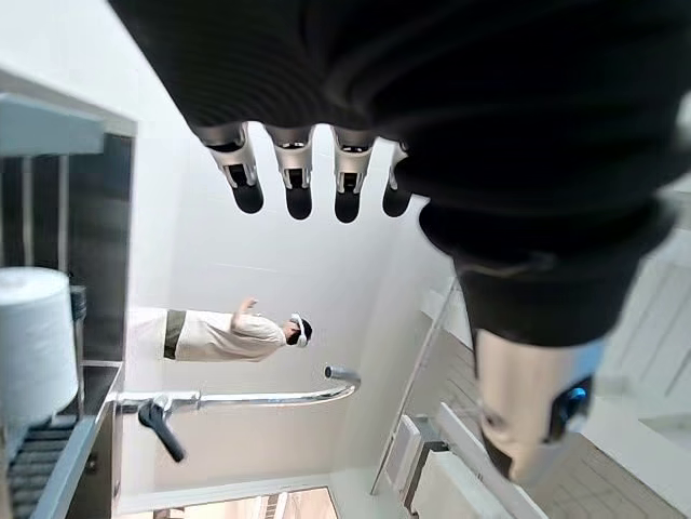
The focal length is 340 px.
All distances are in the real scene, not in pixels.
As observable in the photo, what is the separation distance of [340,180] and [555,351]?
14.2 cm

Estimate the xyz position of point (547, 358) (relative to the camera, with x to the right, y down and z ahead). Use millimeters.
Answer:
(38, 15, 65)

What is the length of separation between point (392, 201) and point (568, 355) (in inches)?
5.41

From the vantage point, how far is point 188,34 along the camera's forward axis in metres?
0.06

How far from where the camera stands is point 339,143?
143 millimetres

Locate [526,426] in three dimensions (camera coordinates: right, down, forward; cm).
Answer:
(3.9, 3.3, 7.6)

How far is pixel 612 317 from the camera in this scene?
0.06 metres

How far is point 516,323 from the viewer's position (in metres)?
0.06

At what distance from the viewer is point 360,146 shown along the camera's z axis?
143 millimetres

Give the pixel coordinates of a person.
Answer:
(227, 334)

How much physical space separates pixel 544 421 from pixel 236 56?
0.320 feet

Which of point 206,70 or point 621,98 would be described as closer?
point 621,98

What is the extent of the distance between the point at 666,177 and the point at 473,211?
0.03 metres

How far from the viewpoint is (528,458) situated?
0.08 metres

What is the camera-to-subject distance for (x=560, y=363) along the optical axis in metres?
0.07

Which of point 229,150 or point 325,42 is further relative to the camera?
point 229,150

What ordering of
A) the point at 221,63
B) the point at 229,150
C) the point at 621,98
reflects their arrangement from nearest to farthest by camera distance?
the point at 621,98, the point at 221,63, the point at 229,150

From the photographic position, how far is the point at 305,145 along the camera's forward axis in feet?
0.49
